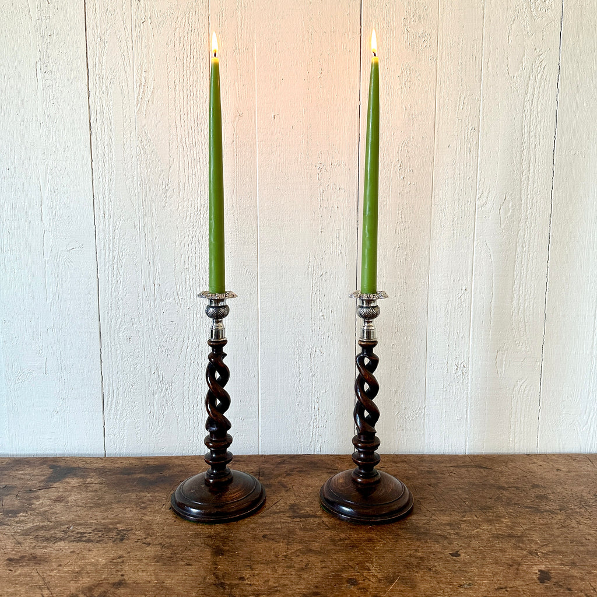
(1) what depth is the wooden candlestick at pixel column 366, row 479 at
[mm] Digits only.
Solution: 973
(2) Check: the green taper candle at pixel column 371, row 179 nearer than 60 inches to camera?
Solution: yes
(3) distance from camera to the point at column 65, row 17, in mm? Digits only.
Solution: 1062
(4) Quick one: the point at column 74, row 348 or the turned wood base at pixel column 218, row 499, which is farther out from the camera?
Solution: point at column 74, row 348
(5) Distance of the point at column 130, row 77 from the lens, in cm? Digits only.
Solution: 107.1
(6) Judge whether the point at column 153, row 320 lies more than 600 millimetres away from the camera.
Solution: yes
